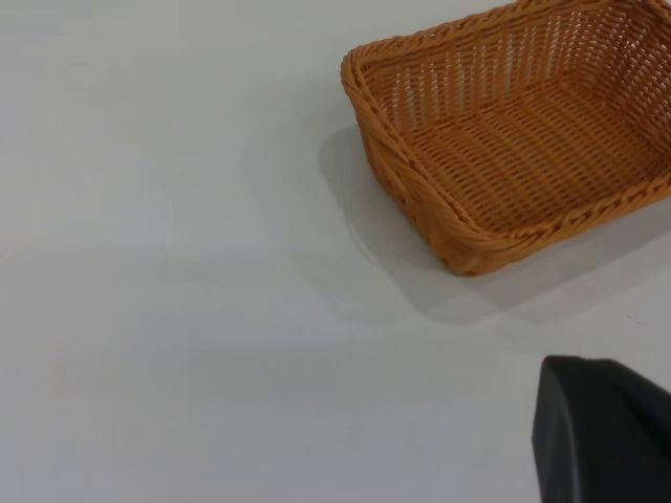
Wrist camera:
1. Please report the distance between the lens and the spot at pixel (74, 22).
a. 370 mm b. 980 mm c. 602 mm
c.
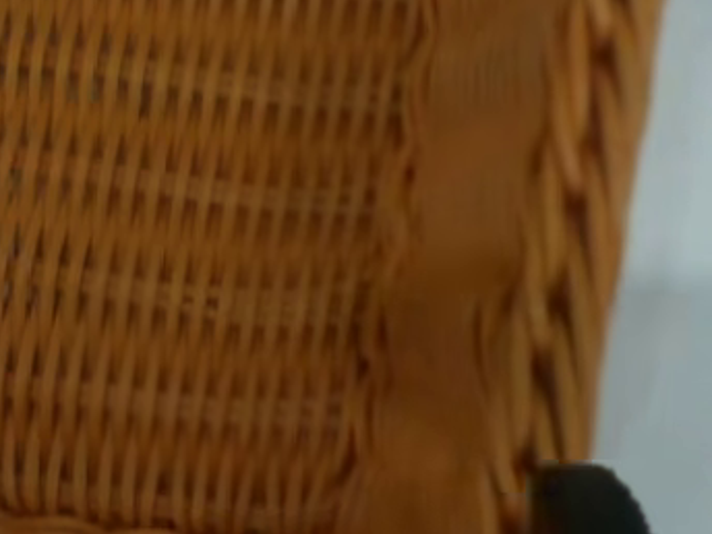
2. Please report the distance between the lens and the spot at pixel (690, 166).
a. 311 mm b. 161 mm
a.
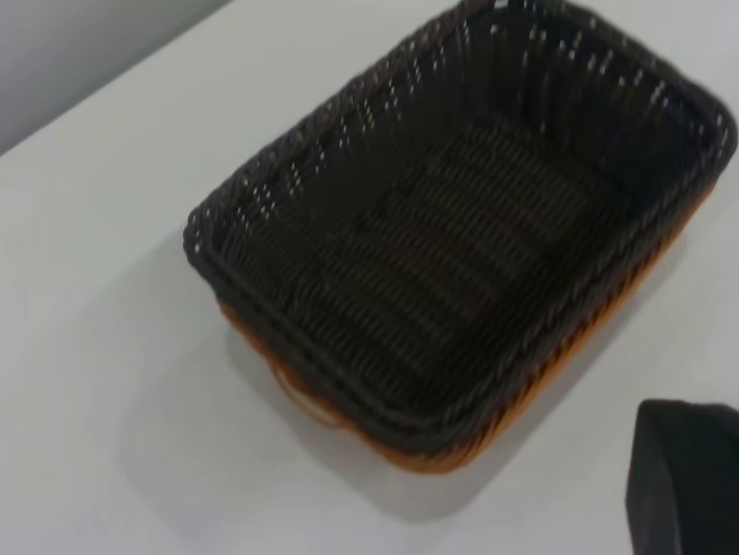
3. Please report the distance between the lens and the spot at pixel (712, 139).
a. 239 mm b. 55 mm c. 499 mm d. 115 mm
c.
